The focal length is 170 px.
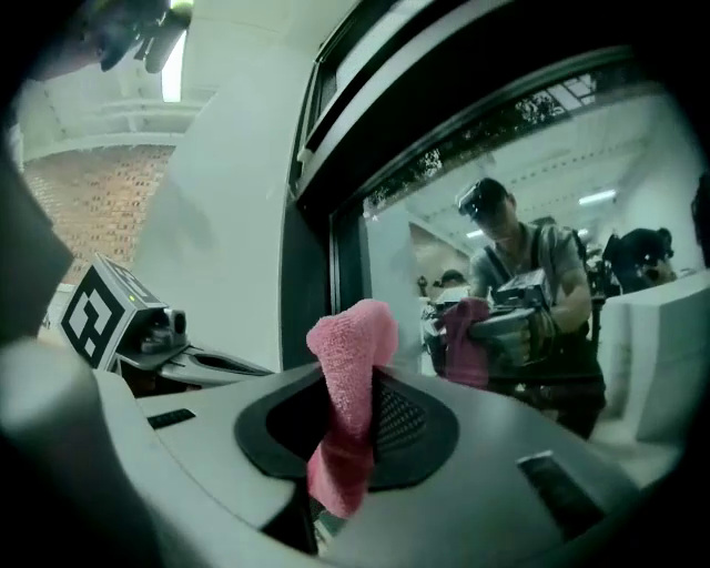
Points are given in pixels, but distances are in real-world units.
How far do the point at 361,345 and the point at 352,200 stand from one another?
0.297m

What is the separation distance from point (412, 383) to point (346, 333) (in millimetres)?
41

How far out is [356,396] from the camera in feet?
0.272

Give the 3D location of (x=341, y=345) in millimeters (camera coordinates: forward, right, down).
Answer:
(84, -7, 33)

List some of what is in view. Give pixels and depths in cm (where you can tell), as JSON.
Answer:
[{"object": "glass", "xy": [444, 244]}, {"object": "cloth", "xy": [346, 382], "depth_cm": 8.2}]

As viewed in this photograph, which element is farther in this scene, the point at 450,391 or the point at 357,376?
the point at 357,376

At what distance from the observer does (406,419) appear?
6.2cm

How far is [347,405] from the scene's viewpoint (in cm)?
8.2

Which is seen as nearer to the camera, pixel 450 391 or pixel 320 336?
pixel 450 391

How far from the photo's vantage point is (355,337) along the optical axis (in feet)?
0.282

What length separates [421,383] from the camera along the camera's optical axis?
0.230 feet

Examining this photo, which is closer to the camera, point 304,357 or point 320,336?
point 320,336

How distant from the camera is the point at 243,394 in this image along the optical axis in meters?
0.054

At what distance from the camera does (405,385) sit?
0.071 m

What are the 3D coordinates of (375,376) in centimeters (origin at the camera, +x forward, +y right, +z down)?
(8.8, 1.2, 5.3)

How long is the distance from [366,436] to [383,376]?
45 millimetres

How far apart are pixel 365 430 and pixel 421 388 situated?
0.051 m

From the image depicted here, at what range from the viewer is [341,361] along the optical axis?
0.272ft
